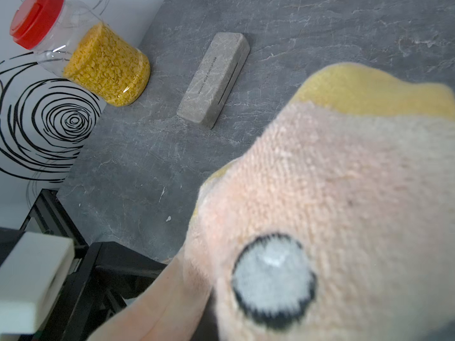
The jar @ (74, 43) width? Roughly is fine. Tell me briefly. The estimated width of the jar @ (74, 43) is 13 centimetres.
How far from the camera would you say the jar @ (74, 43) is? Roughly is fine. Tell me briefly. The distance from the camera to the jar @ (74, 43) is 38 centimetres.
